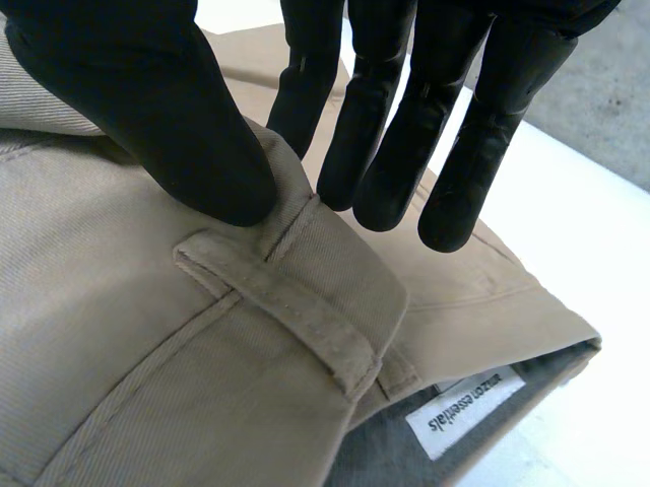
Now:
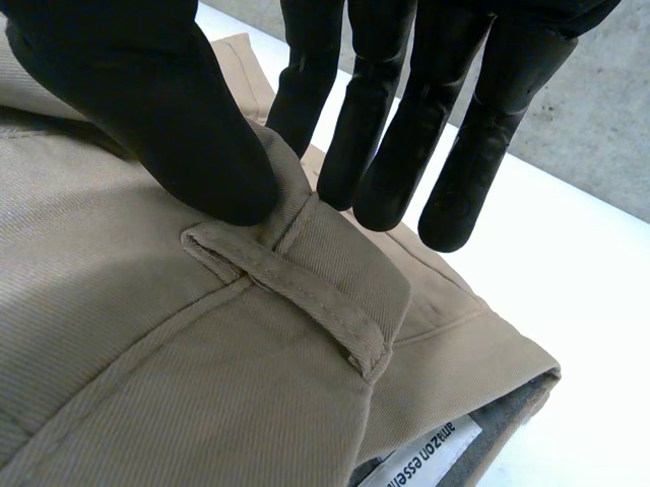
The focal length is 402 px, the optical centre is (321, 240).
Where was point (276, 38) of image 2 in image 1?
hidden
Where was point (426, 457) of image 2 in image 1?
[476, 396]
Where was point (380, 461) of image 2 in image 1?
[439, 392]
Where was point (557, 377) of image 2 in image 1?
[597, 348]
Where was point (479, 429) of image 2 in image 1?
[523, 383]
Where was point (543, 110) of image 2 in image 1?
[610, 103]
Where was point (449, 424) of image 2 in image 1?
[496, 375]
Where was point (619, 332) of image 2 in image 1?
out of view
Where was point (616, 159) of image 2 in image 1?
out of view
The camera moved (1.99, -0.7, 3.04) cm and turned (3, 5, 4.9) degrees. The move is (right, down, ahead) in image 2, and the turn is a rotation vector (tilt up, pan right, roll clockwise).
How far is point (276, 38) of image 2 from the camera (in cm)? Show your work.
Same point in image 1: hidden, so can't triangulate
Estimated depth: about 75.5 cm
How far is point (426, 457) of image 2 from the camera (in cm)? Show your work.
Same point in image 1: (476, 396)
Lens distortion: small
With the camera's turn undone = (476, 396) rotated by (-3, -5, -4.9) degrees = (453, 403)
Shift in y = 403 - 457 = -54 px
Pixels from centre = 403 - 240 = 163 px
Depth = (focal length * move down - pixels from centre * move ahead) / shift = (402 * (-0.7) - 163 * 3.04) / (-54) = (-281.4 - 495.52) / (-54) = -776.92 / (-54) = 14.4 cm
